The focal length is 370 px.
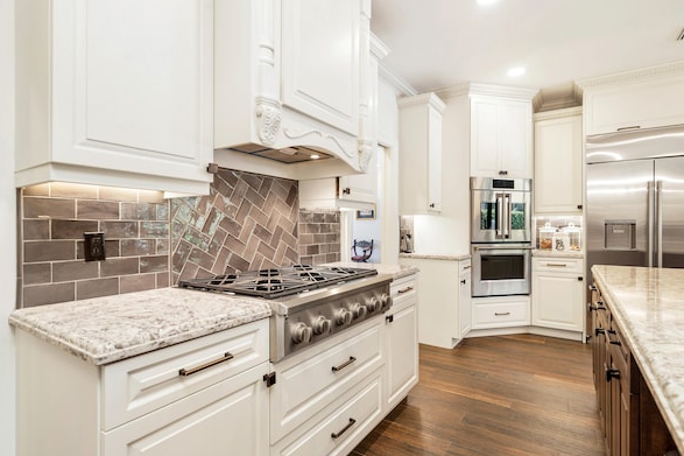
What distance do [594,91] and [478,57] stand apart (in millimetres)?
1462

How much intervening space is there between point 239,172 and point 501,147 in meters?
3.26

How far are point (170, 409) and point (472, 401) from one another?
222cm

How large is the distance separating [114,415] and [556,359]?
3699 millimetres

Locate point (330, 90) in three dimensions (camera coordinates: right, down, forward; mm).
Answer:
(-63, -721, 1946)

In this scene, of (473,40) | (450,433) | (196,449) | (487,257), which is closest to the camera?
(196,449)

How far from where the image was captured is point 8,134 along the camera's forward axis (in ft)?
4.10

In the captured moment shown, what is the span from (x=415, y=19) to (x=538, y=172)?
2.51 m

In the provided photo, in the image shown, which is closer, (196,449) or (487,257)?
(196,449)

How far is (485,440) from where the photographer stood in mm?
2145

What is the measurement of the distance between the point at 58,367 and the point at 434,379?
2.62m

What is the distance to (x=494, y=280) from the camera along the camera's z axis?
415 centimetres

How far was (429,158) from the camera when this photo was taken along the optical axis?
3936 mm

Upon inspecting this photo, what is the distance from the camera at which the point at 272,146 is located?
1593mm

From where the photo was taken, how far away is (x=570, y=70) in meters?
3.81

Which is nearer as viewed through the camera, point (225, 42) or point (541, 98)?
point (225, 42)

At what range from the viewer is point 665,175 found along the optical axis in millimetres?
3604

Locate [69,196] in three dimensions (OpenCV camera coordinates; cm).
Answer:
(-105, -12, 139)

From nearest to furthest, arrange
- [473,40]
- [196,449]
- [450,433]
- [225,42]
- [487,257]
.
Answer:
1. [196,449]
2. [225,42]
3. [450,433]
4. [473,40]
5. [487,257]

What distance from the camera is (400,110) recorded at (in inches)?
160

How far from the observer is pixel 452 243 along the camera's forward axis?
13.9ft

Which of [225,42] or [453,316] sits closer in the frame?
[225,42]

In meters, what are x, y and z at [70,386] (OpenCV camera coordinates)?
(-0.74, 0.43, 0.98)
